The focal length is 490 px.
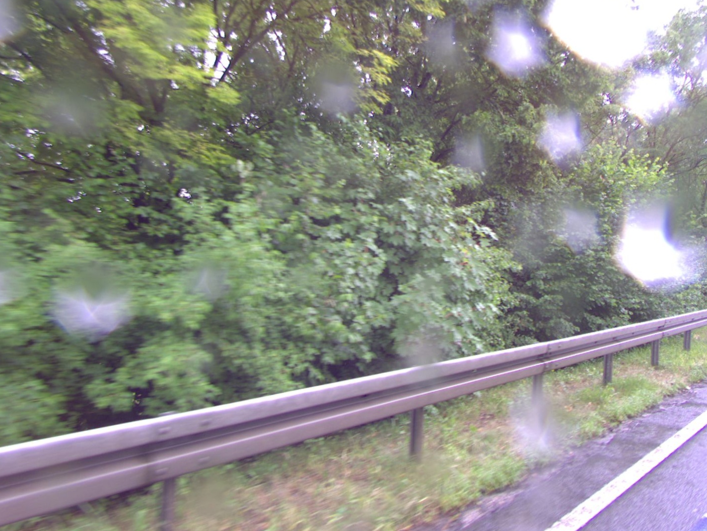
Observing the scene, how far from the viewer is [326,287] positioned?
452cm

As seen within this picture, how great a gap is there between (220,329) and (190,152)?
390 centimetres

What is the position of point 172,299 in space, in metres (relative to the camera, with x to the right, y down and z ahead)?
(-1.23, 0.22, 3.26)

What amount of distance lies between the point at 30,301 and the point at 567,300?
29.9 ft

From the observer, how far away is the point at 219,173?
242 inches

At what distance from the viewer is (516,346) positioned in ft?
31.2

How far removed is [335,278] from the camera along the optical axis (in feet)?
15.1

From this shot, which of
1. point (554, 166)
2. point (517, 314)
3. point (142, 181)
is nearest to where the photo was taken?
point (142, 181)

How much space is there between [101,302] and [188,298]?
811mm

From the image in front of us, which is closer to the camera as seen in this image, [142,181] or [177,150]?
[142,181]

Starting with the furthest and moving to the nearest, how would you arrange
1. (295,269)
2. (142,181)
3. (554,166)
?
(554,166) > (142,181) > (295,269)

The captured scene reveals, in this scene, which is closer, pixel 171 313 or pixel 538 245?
pixel 171 313

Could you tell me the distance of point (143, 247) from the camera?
18.2 ft

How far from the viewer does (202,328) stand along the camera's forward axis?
374 cm

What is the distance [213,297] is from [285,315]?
0.72 meters

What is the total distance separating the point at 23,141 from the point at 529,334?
8.34m

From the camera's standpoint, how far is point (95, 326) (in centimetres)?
387

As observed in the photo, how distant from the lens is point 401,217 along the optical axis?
5.88m

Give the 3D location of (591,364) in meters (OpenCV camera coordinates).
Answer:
(4.22, 1.70, 9.06)

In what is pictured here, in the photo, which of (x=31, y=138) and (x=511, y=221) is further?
(x=511, y=221)

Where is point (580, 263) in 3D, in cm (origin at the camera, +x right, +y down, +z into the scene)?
(415, -3, 930)

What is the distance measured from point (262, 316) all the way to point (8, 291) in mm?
1745

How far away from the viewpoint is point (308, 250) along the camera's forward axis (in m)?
5.00
